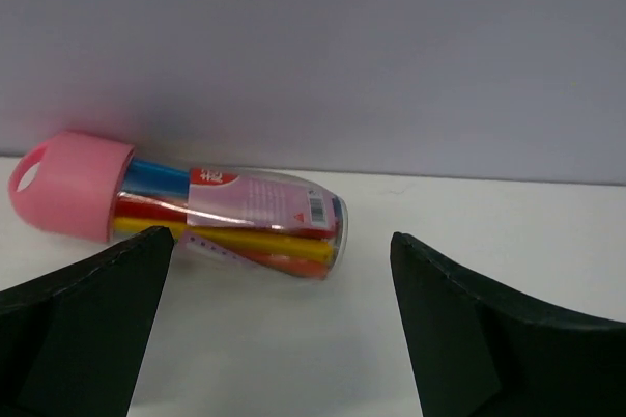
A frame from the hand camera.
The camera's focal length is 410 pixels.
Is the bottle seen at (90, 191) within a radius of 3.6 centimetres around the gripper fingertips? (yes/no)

no

